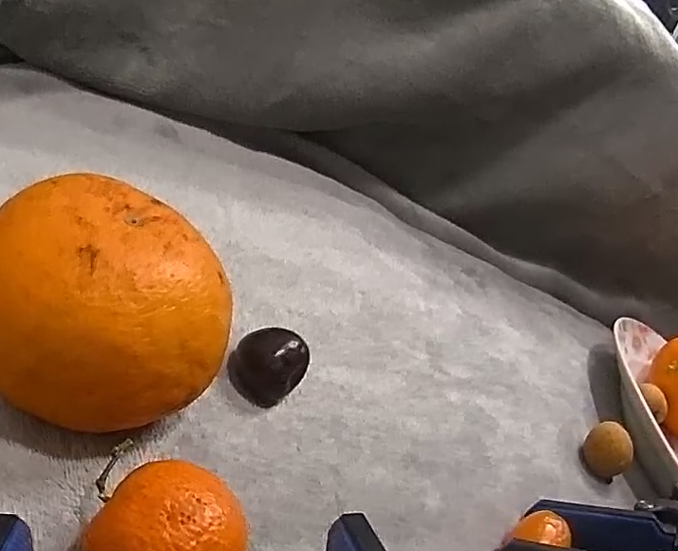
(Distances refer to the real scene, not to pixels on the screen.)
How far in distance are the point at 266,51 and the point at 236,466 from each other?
0.218 metres

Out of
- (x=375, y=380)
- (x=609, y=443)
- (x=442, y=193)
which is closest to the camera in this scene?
(x=375, y=380)

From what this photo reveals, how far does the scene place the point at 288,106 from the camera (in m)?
0.306

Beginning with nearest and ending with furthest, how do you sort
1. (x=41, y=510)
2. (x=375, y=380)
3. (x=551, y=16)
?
(x=41, y=510)
(x=375, y=380)
(x=551, y=16)

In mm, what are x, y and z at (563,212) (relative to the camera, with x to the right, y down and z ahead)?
(154, -46, 376)

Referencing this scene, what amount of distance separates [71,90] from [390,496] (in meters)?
0.250

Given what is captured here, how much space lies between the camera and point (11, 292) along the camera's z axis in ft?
0.370

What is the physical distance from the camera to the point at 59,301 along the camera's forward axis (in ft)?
0.372

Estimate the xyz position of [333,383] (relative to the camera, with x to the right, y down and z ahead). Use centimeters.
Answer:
(-0.2, 3.8, 20.6)

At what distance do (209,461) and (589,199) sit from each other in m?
0.317

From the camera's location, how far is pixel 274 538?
5.71 inches

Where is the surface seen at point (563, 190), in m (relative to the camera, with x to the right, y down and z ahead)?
(0.151, -0.059, 0.367)

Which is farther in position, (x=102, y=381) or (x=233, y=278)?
(x=233, y=278)

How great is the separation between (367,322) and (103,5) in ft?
0.662

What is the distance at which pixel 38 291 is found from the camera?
0.113m

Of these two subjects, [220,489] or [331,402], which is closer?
[220,489]

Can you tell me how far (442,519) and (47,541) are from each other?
0.422 ft

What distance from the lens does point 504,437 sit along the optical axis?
0.782 ft

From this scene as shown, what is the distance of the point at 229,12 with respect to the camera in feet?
0.922

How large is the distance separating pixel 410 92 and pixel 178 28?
4.96 inches

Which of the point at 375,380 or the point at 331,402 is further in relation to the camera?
the point at 375,380

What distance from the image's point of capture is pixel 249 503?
0.491 ft

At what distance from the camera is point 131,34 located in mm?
281
